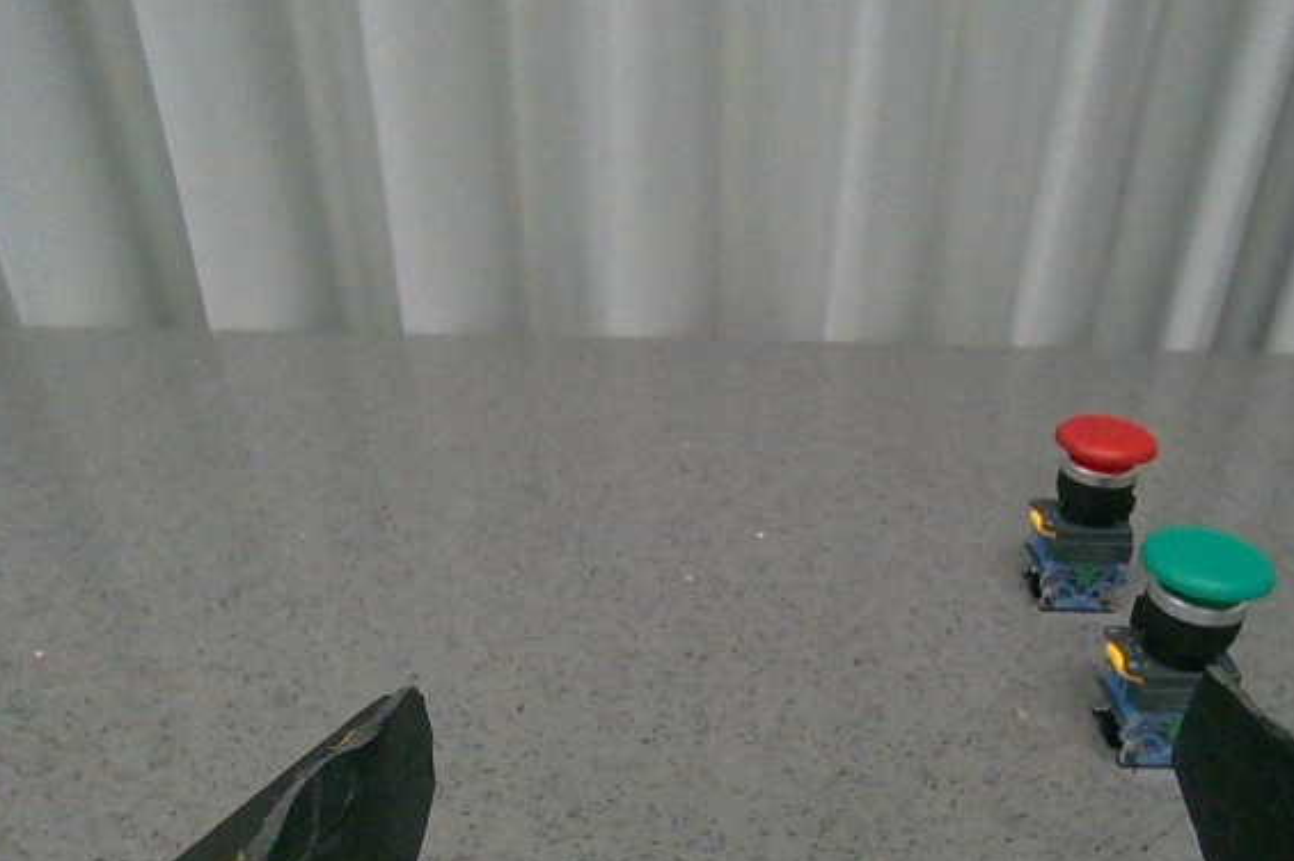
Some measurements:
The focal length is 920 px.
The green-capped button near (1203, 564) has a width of 3.5 centimeters.
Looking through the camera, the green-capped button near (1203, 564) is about 27.1 centimeters away.
